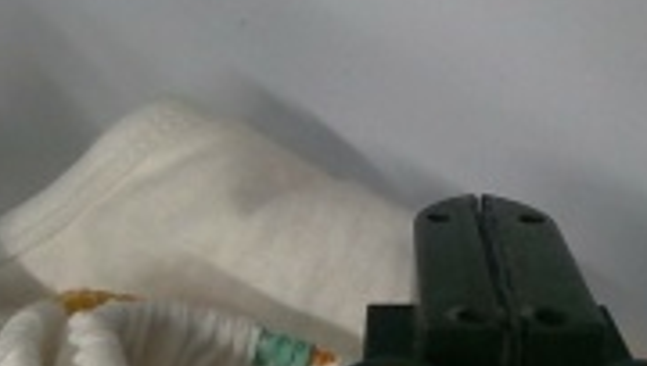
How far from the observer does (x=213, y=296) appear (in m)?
0.10

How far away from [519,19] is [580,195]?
36 millimetres

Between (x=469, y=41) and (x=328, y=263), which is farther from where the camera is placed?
(x=469, y=41)

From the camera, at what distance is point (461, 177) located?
0.14m

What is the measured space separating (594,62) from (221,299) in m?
0.08

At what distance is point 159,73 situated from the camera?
179 millimetres

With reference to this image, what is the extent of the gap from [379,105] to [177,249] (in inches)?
2.36

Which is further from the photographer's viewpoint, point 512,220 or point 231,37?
point 231,37

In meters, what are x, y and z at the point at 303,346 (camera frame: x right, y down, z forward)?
(-0.002, 0.019, 0.093)

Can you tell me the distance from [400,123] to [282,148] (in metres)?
0.03

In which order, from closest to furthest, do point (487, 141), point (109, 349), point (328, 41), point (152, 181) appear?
point (109, 349), point (152, 181), point (487, 141), point (328, 41)

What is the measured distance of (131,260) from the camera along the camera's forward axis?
10.7cm

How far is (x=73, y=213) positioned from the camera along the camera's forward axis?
118 mm

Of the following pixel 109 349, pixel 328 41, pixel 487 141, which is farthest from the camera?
pixel 328 41

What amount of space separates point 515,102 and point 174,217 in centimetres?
6.5

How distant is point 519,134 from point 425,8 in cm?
3.4

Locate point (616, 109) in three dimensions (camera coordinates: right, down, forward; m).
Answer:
(0.050, -0.013, 0.129)

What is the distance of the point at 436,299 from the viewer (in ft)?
0.25

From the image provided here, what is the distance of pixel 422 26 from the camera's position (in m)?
0.15

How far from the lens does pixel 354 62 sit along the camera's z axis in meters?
0.16

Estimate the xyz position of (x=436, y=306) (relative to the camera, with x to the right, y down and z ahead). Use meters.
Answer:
(0.011, 0.012, 0.074)

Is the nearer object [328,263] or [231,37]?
[328,263]

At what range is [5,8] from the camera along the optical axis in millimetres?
206
